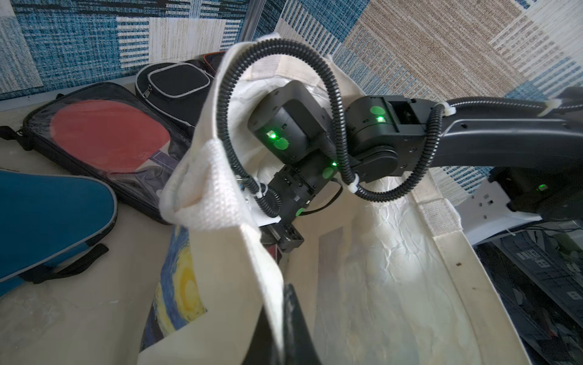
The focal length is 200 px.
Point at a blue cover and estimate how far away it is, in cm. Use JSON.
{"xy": [47, 221], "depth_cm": 25.3}
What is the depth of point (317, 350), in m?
0.252
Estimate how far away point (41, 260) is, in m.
0.236
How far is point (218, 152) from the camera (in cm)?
9.4
